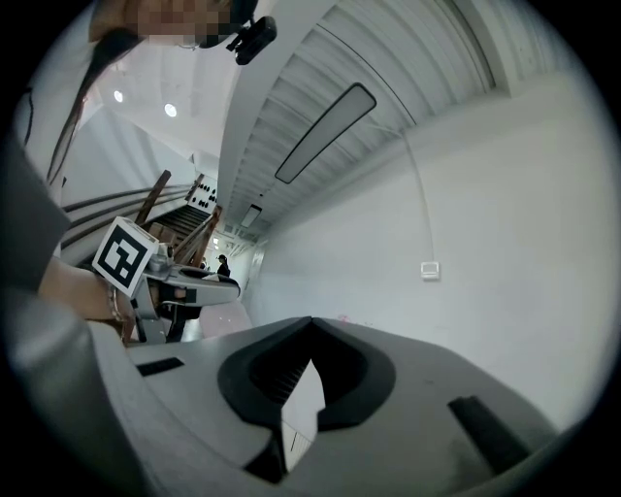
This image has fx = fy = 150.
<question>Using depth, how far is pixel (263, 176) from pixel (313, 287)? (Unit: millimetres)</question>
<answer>1793 millimetres</answer>
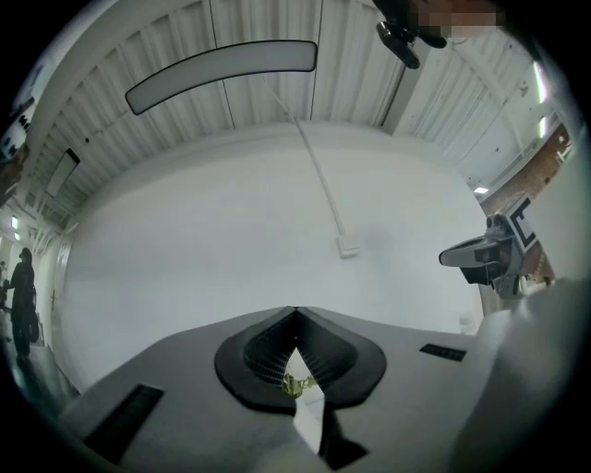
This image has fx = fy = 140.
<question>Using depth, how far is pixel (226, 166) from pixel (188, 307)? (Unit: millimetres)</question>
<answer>839 millimetres</answer>
